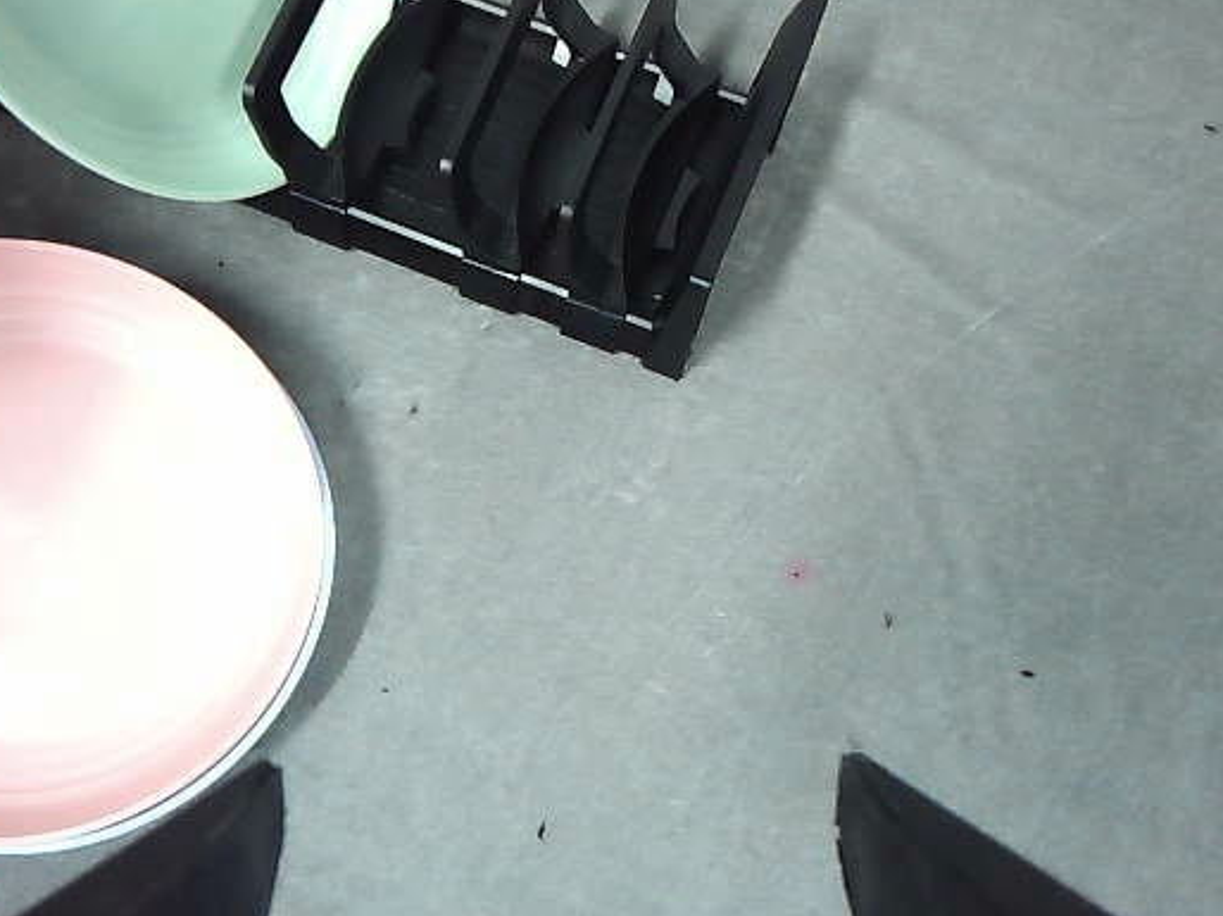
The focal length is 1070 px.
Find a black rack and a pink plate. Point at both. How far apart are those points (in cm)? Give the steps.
Black rack: at (541, 165), depth: about 41.3 cm
Pink plate: at (53, 553), depth: about 39.2 cm
Difference across the image: about 23.1 cm
Depth difference = 41.3 - 39.2 = 2.1 cm
Distance = sqrt(difference across the image^2 + depth difference^2) = sqrt(23.1^2 + 2.1^2) = 23.2 cm
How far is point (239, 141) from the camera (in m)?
0.396
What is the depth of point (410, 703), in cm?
38.8
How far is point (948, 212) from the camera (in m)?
0.435
